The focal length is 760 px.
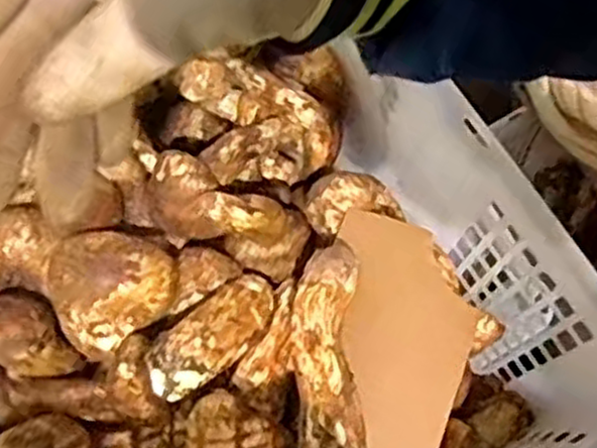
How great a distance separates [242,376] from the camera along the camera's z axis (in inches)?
15.26

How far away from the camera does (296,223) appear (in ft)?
1.439

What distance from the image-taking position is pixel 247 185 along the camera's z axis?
0.459m

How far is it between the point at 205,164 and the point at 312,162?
0.267 feet

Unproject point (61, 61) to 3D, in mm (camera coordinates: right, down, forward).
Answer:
(-64, -44, 204)

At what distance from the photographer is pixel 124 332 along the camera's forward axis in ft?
1.264

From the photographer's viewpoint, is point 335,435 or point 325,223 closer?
point 335,435

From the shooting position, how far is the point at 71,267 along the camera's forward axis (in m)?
0.378

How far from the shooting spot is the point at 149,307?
38.6 centimetres

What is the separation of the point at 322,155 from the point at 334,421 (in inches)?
7.02

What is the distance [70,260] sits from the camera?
14.91 inches

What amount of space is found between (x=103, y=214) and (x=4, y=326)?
7.6 cm

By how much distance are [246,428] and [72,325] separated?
0.105 metres

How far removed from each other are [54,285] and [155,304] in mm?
52

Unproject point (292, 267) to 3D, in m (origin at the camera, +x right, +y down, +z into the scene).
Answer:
(-0.003, 0.025, 0.426)

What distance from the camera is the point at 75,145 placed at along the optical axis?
8.92 inches

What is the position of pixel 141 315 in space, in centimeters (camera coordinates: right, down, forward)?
(-8.0, 4.7, 38.8)

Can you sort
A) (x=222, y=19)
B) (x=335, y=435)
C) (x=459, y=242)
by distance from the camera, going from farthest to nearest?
(x=459, y=242) > (x=335, y=435) > (x=222, y=19)

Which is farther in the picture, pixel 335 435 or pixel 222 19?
pixel 335 435

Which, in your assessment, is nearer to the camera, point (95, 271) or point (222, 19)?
point (222, 19)

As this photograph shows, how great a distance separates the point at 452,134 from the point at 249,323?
139 mm

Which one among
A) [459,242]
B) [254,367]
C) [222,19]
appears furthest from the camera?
[459,242]

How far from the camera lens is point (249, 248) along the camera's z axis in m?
0.424
